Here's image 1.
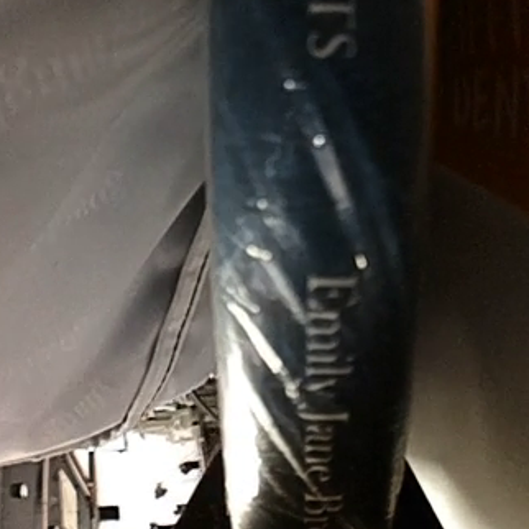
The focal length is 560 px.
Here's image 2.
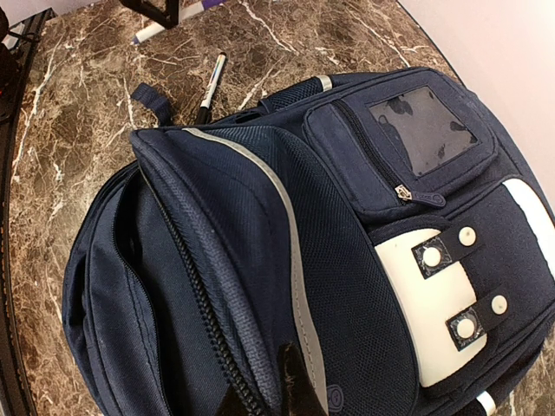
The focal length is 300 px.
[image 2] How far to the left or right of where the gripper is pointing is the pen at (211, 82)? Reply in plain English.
Maybe 7.6 centimetres left.
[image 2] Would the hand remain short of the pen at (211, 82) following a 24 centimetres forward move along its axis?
yes
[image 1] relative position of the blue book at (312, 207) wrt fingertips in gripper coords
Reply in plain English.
0.0 centimetres right, 6.6 centimetres up and 2.1 centimetres back from the fingertips.
